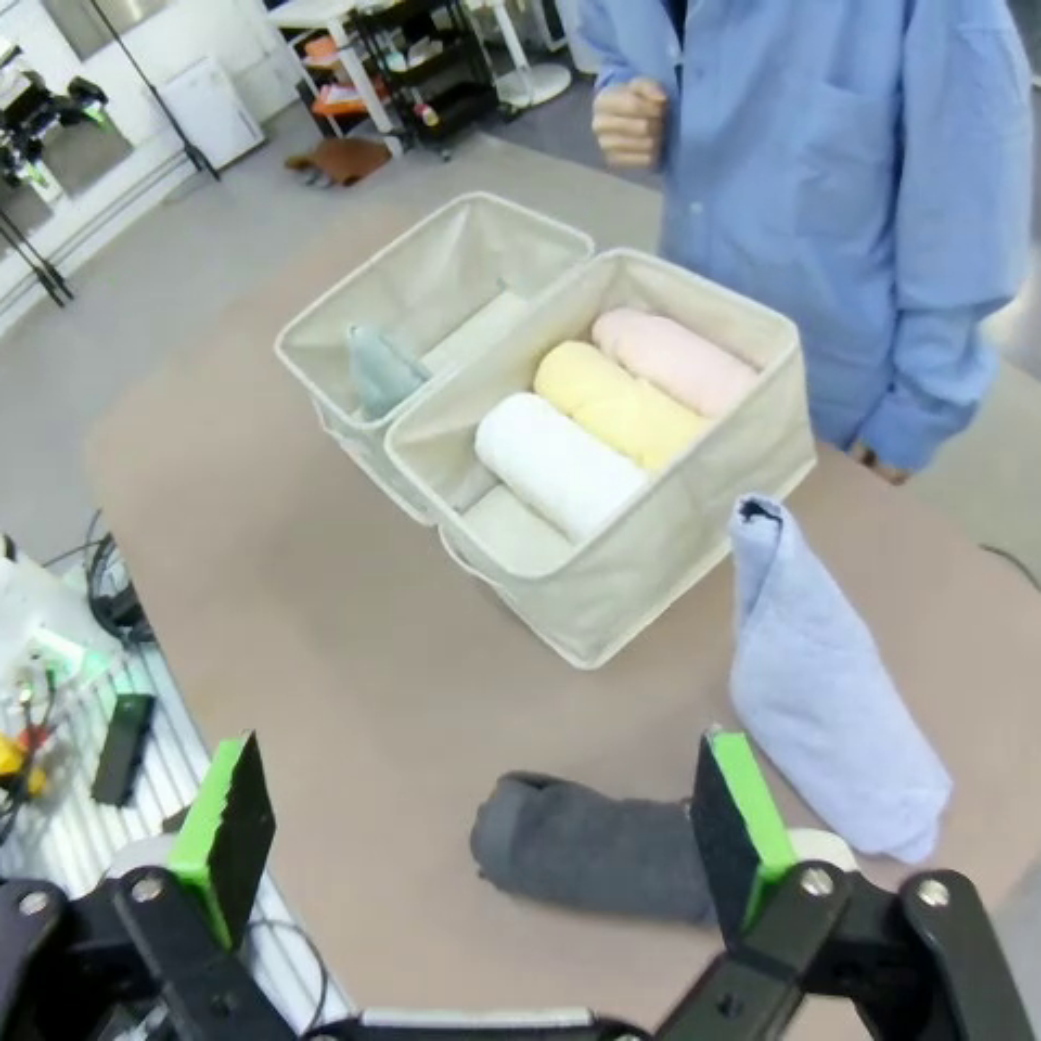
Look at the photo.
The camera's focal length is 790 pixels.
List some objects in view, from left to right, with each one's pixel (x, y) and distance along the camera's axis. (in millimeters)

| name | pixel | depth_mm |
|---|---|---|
| beige fabric storage bin | [465, 274] | 853 |
| dark gray rolled cloth | [545, 838] | 472 |
| white rolled towel | [573, 480] | 616 |
| beige fabric storage bin | [588, 603] | 542 |
| yellow rolled towel | [630, 415] | 624 |
| pink rolled towel | [697, 371] | 616 |
| light blue folded cloth | [810, 682] | 429 |

